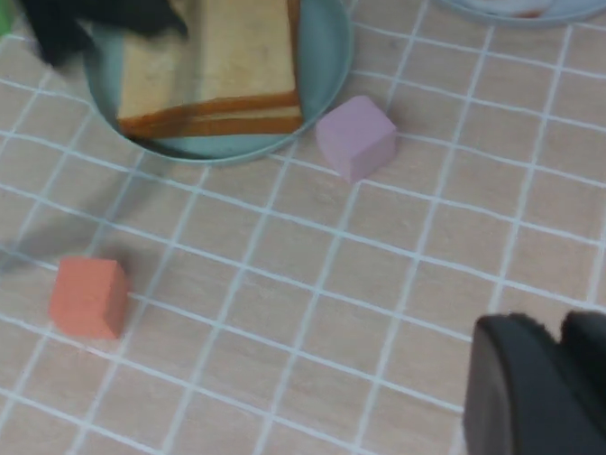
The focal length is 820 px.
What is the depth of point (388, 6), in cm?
58.1
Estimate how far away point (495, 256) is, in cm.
47.9
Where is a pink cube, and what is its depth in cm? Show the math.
Position in the image: (356, 131)
Edges: (335, 107), (378, 168)
Apparent span = sqrt((378 - 335)^2 + (168 - 107)^2) = 75 px
Actual span: about 4.7 cm
Distance from the camera = focal length * actual span / apparent span = 820 * 4.7 / 75 = 51.4 cm
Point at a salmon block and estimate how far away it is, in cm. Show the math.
Position in the image: (87, 298)
Edges: (84, 338), (92, 259)
Apparent span = sqrt((92 - 84)^2 + (338 - 259)^2) = 79 px
Actual span: about 4.6 cm
Distance from the camera = focal length * actual span / apparent span = 820 * 4.6 / 79 = 47.7 cm
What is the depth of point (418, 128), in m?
0.528
